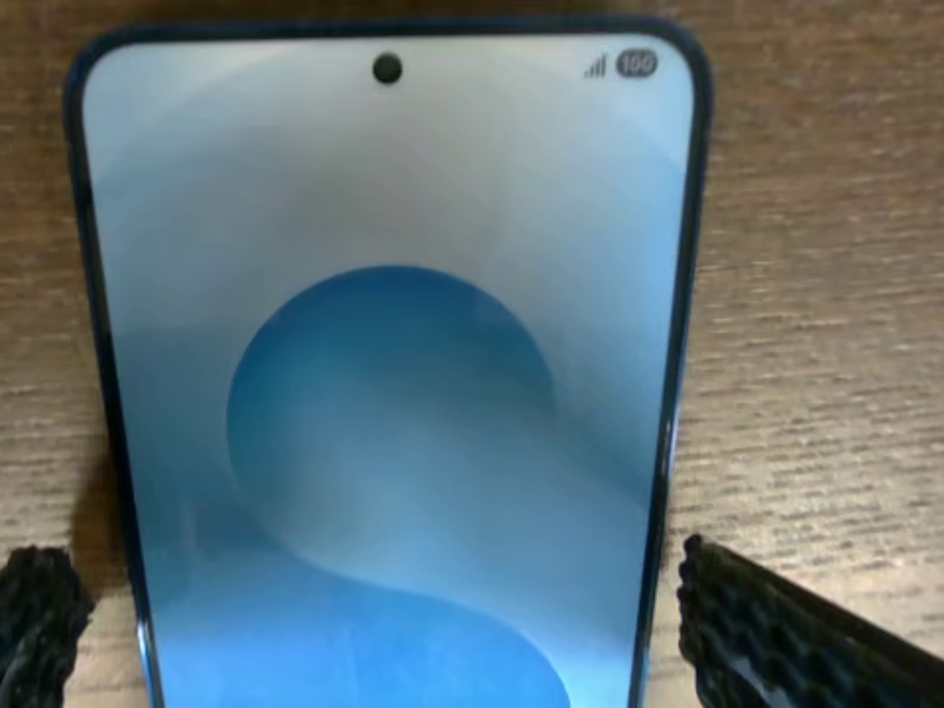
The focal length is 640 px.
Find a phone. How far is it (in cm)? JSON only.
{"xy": [388, 199], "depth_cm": 7.8}
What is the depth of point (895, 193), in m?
0.088
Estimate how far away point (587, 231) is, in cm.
8.0
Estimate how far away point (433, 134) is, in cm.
7.6
